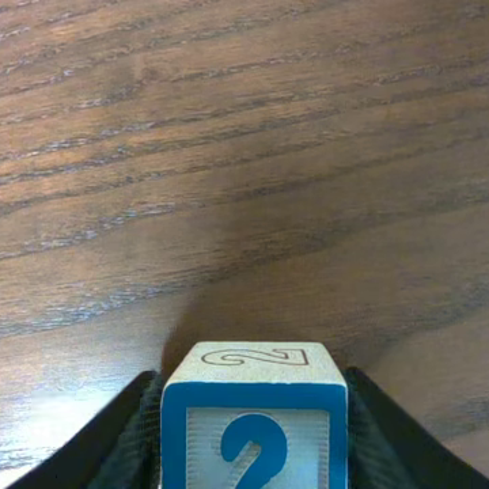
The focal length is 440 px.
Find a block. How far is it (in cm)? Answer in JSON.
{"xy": [256, 394], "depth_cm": 7.0}
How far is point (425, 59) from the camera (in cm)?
9.8
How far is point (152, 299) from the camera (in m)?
0.100
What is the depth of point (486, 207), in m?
0.097
